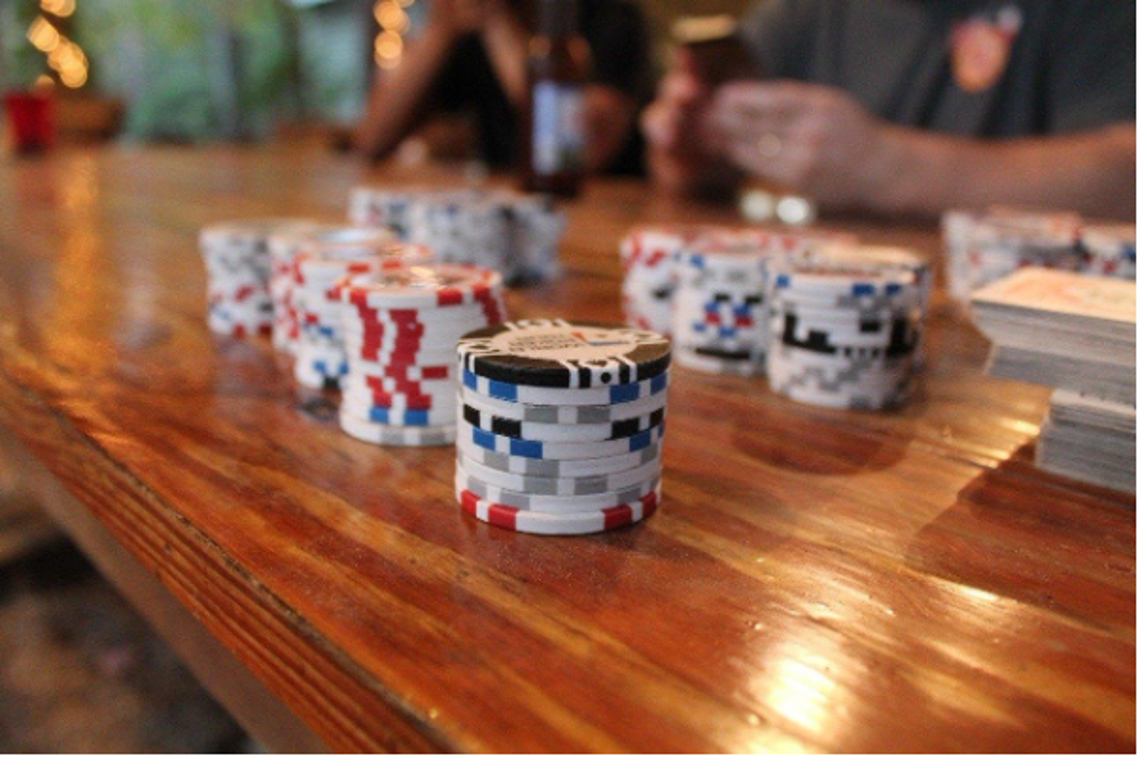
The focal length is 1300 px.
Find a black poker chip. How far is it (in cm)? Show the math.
Position in the image: (564, 354)
Edge pixels: (460, 352), (668, 356)
Apparent span = √((668 − 460)² + (356 − 352)²) = 208 px
True span ≈ 4.0 cm
Distance from the camera = focal length × true span ÷ apparent span = 1300 × 4.0 ÷ 208 = 25.0 cm
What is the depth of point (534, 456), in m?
0.246
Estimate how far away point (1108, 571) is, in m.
0.240
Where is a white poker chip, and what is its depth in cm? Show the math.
Position in the image: (562, 411)
Edge pixels: (460, 397), (660, 409)
Apparent span = √((660 − 460)² + (409 − 397)²) = 200 px
True span ≈ 3.8 cm
Distance from the camera = focal length × true span ÷ apparent span = 1300 × 3.8 ÷ 200 = 24.7 cm
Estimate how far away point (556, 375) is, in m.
0.239
